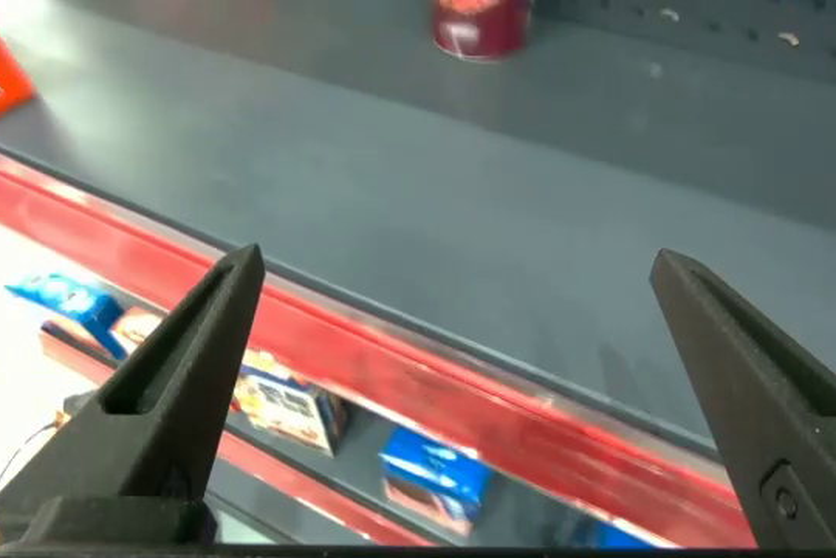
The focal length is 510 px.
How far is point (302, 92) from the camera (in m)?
0.323
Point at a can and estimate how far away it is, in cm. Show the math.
Pixel: (480, 25)
Opposite edges: (434, 30), (528, 30)
Apparent size = 528 - 434 = 94 px
Actual size ≈ 6.6 cm
Depth = focal length · actual size / apparent size = 510 · 6.6 / 94 = 35.8 cm
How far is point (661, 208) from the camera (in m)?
0.255
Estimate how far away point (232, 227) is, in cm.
25.1
